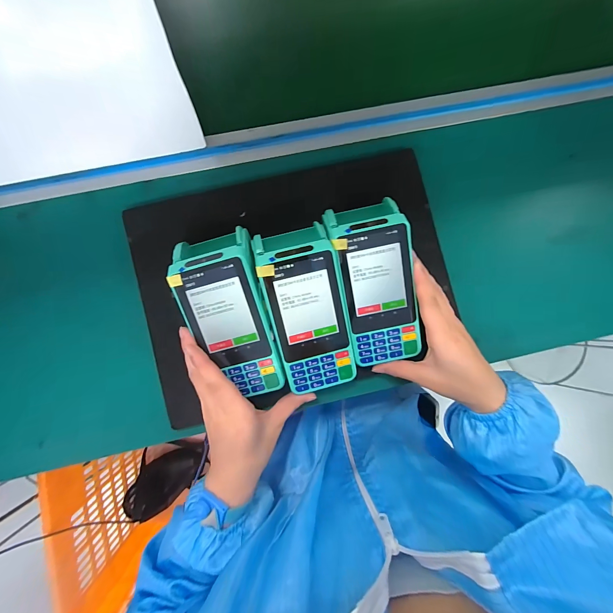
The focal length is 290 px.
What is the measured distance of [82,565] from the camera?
0.654m

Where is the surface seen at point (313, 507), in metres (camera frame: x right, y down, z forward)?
(0.007, 0.190, 0.271)

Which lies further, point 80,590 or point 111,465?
point 111,465

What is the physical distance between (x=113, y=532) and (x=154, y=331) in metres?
0.819

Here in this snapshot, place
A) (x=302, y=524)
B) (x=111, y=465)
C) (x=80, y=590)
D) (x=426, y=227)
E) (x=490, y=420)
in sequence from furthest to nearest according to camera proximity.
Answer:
(x=111, y=465), (x=80, y=590), (x=426, y=227), (x=490, y=420), (x=302, y=524)

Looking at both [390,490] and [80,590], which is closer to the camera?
[390,490]

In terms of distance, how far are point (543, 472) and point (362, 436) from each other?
0.212m

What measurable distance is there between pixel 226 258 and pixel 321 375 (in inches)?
5.88

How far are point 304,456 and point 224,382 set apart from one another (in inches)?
7.93

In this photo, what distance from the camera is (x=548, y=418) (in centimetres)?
28.1

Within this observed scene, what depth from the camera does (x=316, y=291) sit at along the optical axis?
278 millimetres

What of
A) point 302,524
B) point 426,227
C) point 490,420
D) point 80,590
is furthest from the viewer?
point 80,590

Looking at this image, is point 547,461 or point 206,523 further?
point 547,461

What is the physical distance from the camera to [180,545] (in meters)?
0.278

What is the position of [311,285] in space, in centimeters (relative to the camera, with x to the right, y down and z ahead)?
(0.5, -2.0, 27.6)

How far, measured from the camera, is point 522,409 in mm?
276

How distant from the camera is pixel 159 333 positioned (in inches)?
12.73

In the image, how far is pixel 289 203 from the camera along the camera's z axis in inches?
14.25

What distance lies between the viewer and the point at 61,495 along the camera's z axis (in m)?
0.639

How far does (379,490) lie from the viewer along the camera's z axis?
27.9cm

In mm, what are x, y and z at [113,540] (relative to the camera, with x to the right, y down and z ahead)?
(-516, 625, 767)

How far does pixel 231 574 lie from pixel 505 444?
270mm

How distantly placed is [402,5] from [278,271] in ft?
2.515
